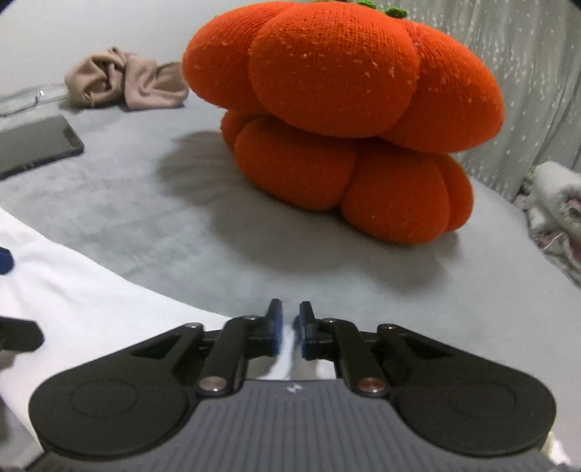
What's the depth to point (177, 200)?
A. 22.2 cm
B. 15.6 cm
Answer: A.
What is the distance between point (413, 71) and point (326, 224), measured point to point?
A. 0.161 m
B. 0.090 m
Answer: A.
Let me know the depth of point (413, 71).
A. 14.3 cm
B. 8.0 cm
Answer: A.
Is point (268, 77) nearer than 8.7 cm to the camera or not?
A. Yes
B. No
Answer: B.
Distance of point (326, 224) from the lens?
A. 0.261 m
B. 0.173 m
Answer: A.
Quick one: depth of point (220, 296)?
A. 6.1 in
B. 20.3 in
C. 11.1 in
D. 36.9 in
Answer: A.
